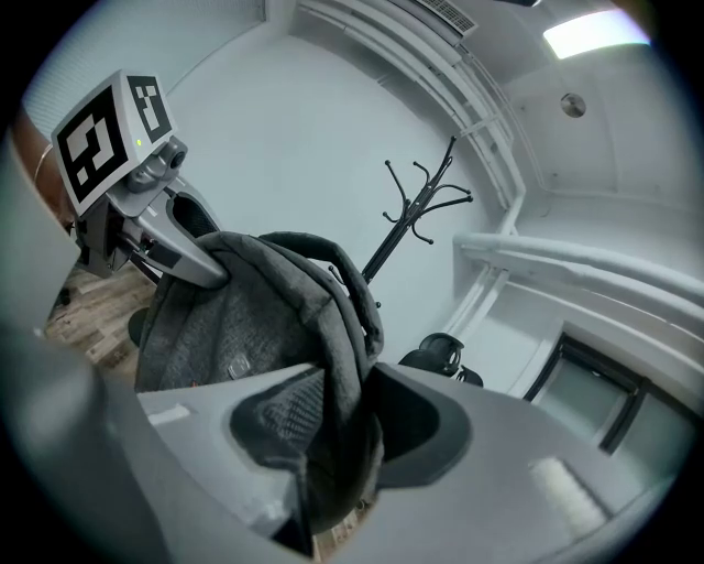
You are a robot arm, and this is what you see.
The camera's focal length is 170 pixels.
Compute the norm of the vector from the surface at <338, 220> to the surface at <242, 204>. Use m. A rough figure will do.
0.75 m

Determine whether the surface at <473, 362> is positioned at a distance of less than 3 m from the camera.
Yes

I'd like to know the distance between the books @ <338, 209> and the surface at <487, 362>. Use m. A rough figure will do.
Books not found

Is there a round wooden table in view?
No

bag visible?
Yes

